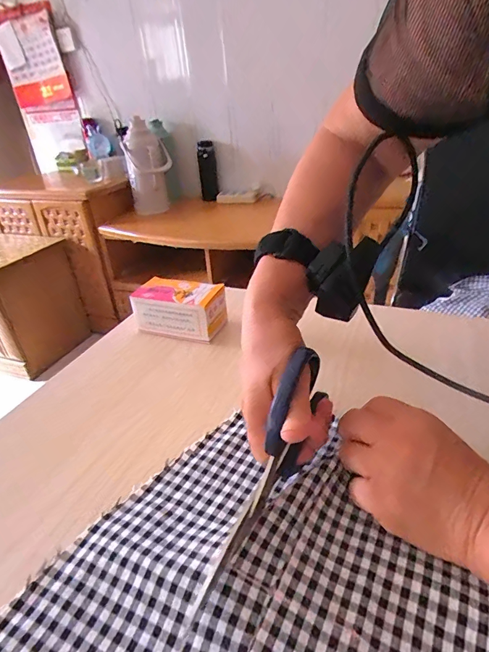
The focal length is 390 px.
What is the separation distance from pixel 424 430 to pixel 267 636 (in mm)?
153

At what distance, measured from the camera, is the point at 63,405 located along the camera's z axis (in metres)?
0.408

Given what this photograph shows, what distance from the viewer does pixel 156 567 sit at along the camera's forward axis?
243 mm

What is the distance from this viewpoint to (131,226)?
1.439 metres

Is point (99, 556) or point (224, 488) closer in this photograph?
point (99, 556)

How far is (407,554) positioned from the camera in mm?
249

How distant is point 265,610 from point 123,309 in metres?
1.564

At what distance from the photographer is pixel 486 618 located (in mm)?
217

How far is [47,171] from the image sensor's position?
201.1 cm

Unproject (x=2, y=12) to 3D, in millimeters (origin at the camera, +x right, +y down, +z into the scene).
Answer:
(-1204, -1557, 1932)

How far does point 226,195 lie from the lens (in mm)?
1745

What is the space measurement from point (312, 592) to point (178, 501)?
11.3cm

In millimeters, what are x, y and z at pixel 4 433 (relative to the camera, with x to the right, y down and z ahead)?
(-234, 105, 380)

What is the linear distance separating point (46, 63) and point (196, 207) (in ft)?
3.402

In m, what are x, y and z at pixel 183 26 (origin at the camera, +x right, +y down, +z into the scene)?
(-0.284, -1.397, 1.816)

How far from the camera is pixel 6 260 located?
1.434 metres

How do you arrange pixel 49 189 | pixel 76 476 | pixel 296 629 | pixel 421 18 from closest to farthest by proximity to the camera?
pixel 296 629 < pixel 421 18 < pixel 76 476 < pixel 49 189

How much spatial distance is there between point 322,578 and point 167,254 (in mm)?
1503

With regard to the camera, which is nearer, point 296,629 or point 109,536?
point 296,629

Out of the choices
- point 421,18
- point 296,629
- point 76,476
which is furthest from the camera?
point 76,476

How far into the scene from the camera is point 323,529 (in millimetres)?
266

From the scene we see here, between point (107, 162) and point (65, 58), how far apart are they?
647 mm

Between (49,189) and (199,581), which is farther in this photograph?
(49,189)
